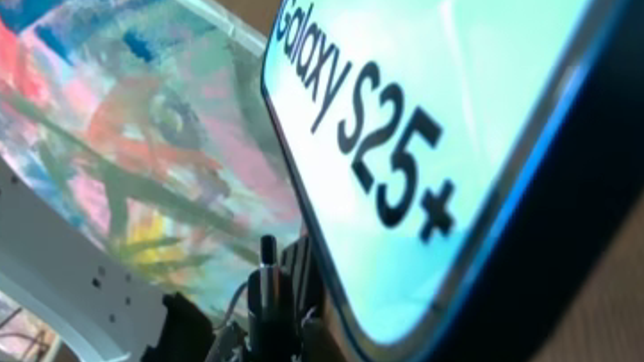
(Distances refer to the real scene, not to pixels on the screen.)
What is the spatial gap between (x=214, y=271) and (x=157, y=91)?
49.9cm

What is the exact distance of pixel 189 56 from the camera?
0.95m

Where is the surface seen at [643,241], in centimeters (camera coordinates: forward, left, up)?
(34.1, -17.6, -3.3)

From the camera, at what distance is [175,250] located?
1309 millimetres

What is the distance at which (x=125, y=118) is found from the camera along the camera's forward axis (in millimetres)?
1059

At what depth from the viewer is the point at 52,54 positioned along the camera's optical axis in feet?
3.21

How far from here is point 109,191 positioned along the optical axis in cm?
120.3

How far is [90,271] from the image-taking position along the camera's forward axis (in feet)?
1.28

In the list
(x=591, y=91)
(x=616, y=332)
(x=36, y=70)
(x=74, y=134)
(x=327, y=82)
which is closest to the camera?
(x=591, y=91)

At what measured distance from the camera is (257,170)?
1105 mm

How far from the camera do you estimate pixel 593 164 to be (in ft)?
0.11

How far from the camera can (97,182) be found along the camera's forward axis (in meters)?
1.19

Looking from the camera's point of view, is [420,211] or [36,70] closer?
[420,211]

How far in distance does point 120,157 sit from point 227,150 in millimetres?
231

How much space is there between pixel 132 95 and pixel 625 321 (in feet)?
2.91

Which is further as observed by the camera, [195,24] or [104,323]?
[195,24]

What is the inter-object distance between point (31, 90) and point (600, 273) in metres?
1.01

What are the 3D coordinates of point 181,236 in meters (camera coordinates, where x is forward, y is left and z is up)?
(1.272, 0.316, -0.123)

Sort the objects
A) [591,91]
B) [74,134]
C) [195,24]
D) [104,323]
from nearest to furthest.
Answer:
[591,91] < [104,323] < [195,24] < [74,134]

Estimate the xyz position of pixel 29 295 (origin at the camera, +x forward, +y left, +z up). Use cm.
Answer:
(35.9, 19.0, -7.4)

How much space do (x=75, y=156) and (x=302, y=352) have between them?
3.849 feet

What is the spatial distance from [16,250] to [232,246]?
928mm

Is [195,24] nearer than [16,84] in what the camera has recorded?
Yes
